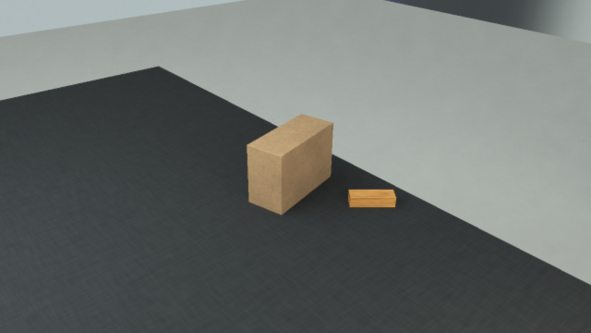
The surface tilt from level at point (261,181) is 90 degrees.
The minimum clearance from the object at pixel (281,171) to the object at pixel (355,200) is 0.08 meters.
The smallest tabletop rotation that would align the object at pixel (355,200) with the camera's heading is 88 degrees.
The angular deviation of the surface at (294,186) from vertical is 0 degrees.
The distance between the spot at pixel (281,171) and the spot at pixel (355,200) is 0.18 meters.
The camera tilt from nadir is 61 degrees.
